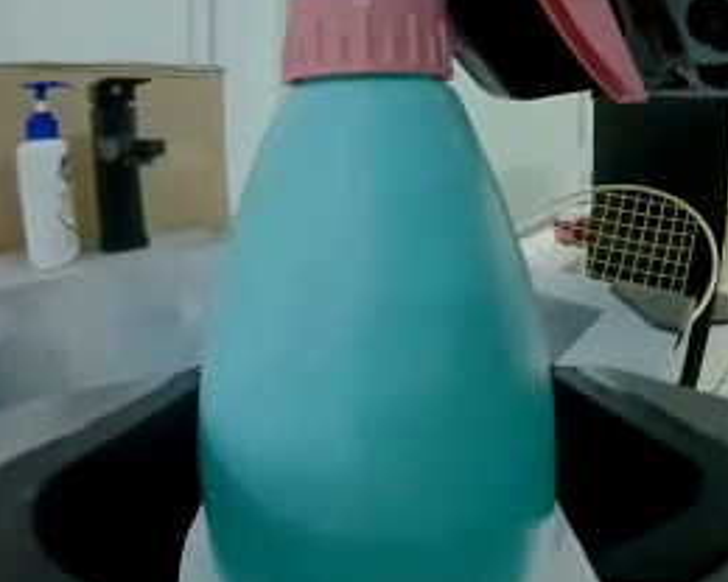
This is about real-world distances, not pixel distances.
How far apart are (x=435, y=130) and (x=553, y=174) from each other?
6.646ft

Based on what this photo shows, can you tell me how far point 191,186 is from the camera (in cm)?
55.3

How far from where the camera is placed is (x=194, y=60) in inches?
20.19

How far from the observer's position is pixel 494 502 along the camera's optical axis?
6.7 cm

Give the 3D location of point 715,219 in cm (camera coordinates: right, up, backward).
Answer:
(100.0, 14.2, -99.1)

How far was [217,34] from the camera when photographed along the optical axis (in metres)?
0.51

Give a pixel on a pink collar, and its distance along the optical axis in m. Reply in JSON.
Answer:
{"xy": [365, 29], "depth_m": 0.056}

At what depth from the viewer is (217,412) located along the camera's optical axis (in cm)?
7.1

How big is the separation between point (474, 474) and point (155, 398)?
2.09 inches

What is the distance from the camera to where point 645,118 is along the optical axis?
1.07 m

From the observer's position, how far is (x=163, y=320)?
1.436ft

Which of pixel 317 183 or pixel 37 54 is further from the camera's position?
pixel 37 54

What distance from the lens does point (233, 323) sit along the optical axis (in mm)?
69

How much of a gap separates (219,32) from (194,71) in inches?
2.96

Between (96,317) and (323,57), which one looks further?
(96,317)

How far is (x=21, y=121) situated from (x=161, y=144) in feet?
0.83

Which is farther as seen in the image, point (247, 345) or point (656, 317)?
point (656, 317)

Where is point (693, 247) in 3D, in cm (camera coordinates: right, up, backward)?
(94.0, 7.1, -103.7)
